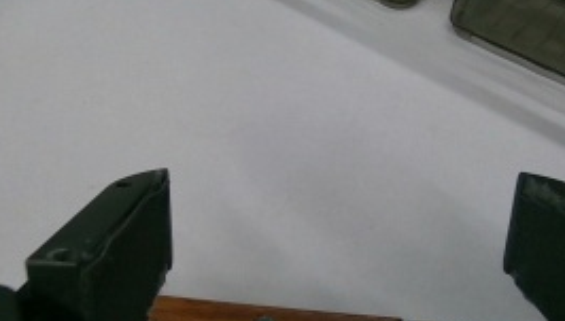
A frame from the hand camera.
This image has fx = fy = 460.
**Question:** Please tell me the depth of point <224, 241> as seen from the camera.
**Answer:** 149 millimetres.

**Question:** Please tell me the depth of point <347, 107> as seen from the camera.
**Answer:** 182 millimetres.

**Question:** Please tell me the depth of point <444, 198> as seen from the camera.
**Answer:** 152 millimetres.

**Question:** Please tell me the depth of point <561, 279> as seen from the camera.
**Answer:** 79 millimetres.

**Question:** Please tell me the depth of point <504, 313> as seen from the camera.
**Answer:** 127 millimetres.

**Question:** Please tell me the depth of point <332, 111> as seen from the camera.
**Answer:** 181 millimetres.

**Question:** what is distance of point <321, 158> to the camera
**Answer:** 167 millimetres.

